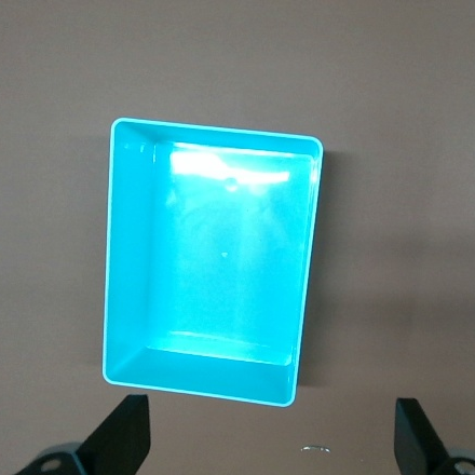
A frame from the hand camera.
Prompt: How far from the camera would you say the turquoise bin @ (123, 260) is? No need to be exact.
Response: 525 mm

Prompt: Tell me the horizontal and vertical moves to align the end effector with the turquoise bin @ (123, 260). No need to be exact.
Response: left by 211 mm, up by 34 mm

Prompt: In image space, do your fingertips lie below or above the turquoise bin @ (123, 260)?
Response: below

